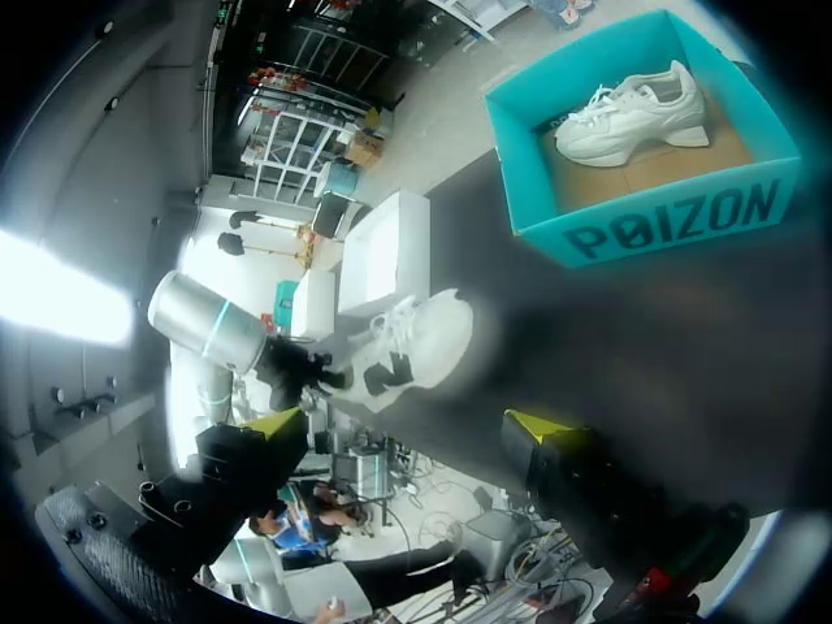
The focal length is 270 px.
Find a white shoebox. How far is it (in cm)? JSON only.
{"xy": [397, 252], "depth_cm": 63.8}
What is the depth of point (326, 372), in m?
0.45
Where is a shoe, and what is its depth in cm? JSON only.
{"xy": [420, 341], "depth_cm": 36.5}
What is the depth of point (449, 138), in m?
1.89
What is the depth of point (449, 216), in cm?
64.1
